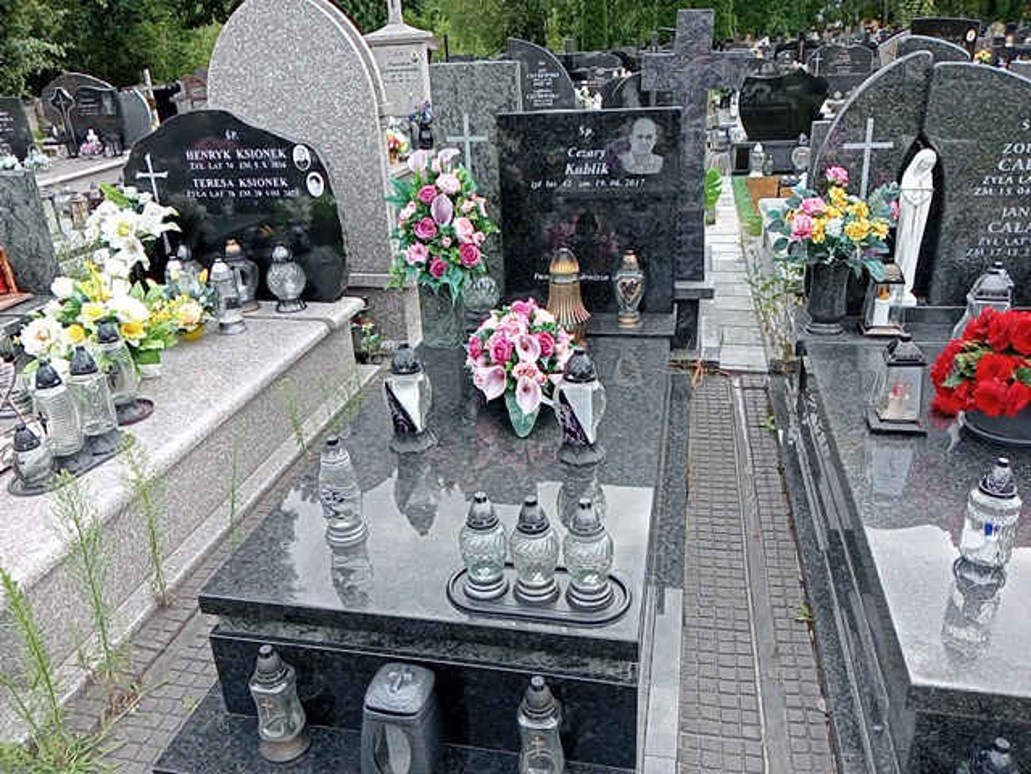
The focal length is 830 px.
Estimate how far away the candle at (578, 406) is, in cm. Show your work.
Edge pixels: (579, 345), (578, 467)
Physical size ≈ 34.2 cm
Size in pixels = √((579 - 578)² + (467 - 345)²) = 122 px
Depth = focal length × physical size / size in pixels = 830 × 34.2 / 122 = 232.7 cm
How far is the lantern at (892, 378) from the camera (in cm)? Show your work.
Edge pixels: (901, 334), (899, 433)
Physical size ≈ 30.0 cm
Size in pixels = √((901 - 899)² + (433 - 334)²) = 99 px
Depth = focal length × physical size / size in pixels = 830 × 30.0 / 99 = 251.5 cm
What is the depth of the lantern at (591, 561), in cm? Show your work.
Edge pixels: (588, 497), (588, 611)
Physical size ≈ 20.8 cm
Size in pixels = 611 - 497 = 114 px
Depth = focal length × physical size / size in pixels = 830 × 20.8 / 114 = 151.4 cm
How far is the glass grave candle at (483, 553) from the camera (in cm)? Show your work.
Edge pixels: (480, 491), (486, 601)
Physical size ≈ 23.7 cm
Size in pixels = √((486 - 480)² + (601 - 491)²) = 110 px
Depth = focal length × physical size / size in pixels = 830 × 23.7 / 110 = 178.8 cm
